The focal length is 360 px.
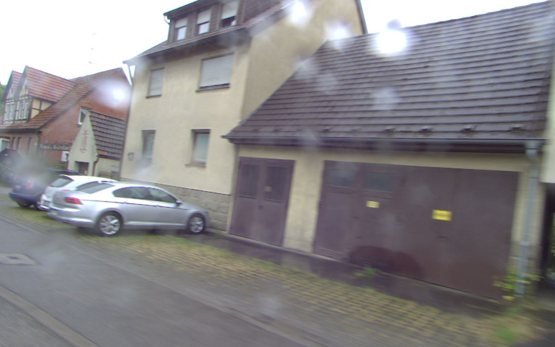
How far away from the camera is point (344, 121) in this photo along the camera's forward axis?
33.5 ft

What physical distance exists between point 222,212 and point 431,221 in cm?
706

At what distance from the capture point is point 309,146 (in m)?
10.7

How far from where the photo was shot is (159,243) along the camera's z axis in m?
9.42

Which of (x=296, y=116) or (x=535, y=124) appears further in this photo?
(x=296, y=116)

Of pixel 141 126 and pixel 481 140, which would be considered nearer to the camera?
pixel 481 140

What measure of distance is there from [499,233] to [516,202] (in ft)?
2.18

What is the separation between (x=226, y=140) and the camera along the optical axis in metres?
13.1

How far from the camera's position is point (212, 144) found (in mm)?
13528

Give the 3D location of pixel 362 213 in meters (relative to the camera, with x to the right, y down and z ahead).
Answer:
(2.21, 1.01, 9.36)

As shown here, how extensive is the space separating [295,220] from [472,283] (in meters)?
4.85

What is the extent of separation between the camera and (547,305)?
23.1 feet

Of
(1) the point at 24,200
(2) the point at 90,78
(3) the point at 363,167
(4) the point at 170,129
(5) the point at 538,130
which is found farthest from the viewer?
(2) the point at 90,78

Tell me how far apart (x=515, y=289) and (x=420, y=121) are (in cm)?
400

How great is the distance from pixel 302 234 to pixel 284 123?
11.3ft

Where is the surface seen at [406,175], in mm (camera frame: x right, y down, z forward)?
(3113, 60, 8782)

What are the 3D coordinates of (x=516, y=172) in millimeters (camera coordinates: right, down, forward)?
(4870, -24, 7437)

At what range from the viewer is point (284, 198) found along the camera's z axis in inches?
438

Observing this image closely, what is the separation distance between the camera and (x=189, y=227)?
37.2 feet

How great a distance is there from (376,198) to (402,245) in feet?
4.23

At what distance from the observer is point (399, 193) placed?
29.0ft

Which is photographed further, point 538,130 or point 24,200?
point 24,200

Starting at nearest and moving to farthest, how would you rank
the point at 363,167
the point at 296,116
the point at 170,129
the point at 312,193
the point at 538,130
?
the point at 538,130 < the point at 363,167 < the point at 312,193 < the point at 296,116 < the point at 170,129
